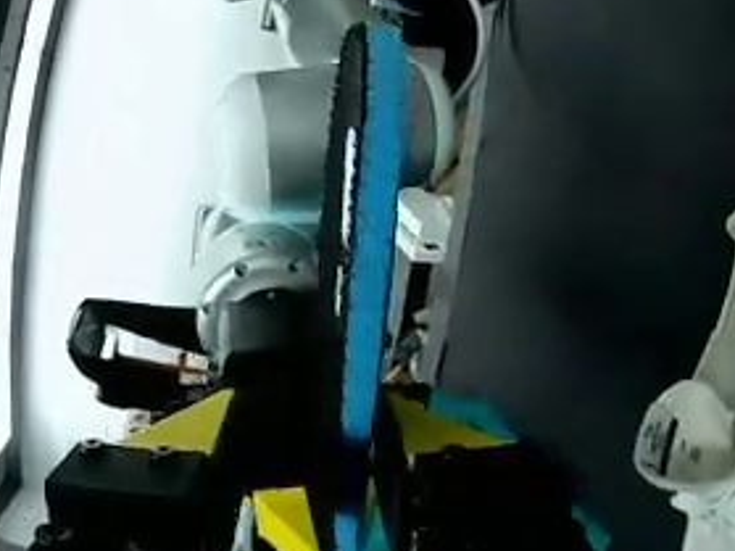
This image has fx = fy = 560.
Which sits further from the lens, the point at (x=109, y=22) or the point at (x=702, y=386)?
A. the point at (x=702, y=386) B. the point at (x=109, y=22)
B.
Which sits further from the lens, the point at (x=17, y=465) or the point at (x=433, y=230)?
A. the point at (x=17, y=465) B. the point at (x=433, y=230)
A.
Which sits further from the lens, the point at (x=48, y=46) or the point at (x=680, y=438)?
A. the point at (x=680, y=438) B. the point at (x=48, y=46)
B.
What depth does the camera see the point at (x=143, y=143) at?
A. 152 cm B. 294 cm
B.
